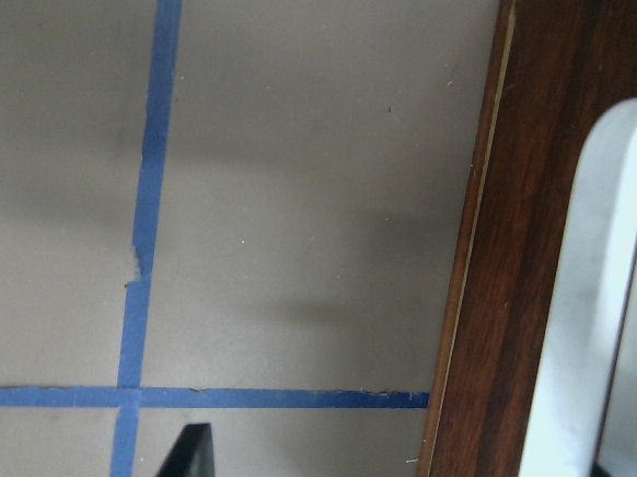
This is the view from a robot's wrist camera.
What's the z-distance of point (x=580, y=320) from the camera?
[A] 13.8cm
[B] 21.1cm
[A]

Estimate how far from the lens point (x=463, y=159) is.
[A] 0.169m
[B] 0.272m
[B]

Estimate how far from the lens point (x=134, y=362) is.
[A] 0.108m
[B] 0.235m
[B]

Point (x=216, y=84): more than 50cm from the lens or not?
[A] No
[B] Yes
[A]

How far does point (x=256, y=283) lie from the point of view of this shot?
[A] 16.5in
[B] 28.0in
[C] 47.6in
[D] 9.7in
[D]

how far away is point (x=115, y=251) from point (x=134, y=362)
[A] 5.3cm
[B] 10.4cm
[A]

